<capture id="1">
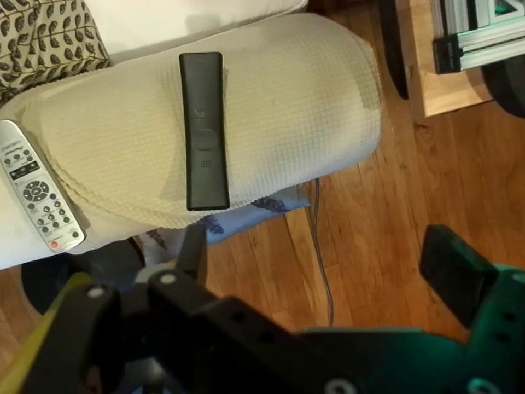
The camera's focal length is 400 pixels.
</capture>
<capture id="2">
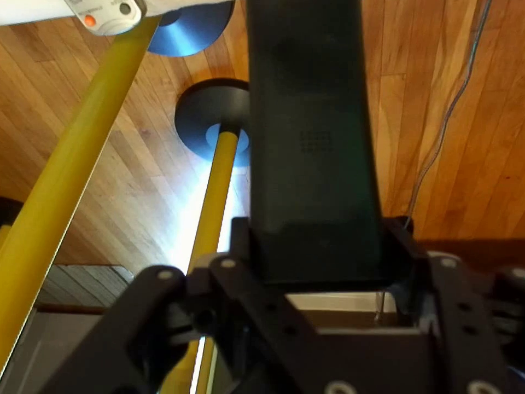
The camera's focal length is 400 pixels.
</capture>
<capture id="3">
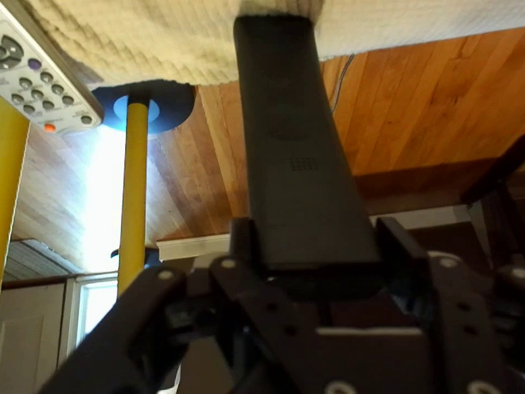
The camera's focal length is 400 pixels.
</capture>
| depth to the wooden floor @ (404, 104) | 1425 mm. |
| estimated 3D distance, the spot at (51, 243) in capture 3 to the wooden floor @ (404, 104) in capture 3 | 1894 mm. |
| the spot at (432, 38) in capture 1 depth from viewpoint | 451 mm. |
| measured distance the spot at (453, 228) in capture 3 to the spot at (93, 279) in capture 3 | 2333 mm. |
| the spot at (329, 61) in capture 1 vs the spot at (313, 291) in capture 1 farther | The spot at (313, 291) in capture 1. |
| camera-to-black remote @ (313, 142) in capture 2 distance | 151 mm. |
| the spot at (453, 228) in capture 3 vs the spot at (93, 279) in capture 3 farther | The spot at (93, 279) in capture 3. |
